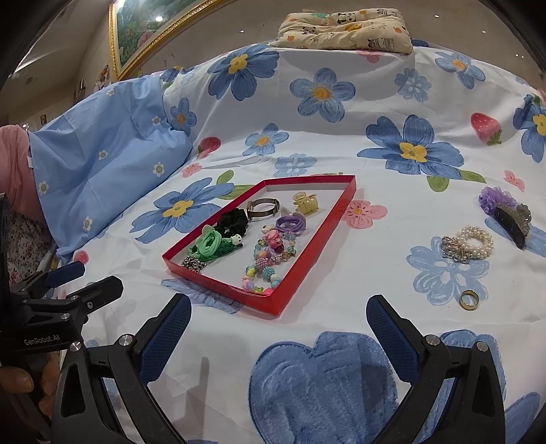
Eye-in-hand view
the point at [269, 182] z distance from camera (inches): 18.3
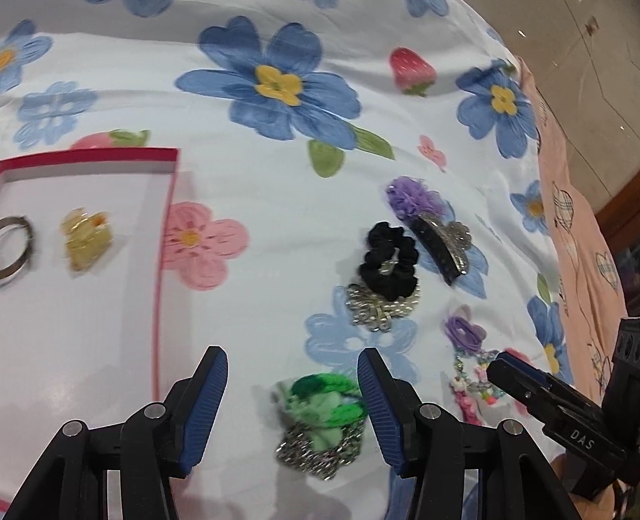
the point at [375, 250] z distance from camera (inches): 10.4
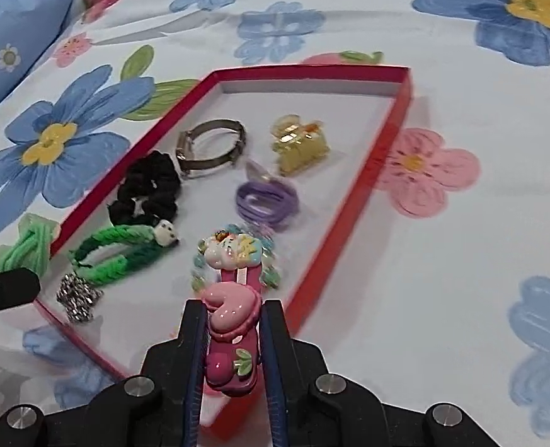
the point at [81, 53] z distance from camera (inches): 20.6
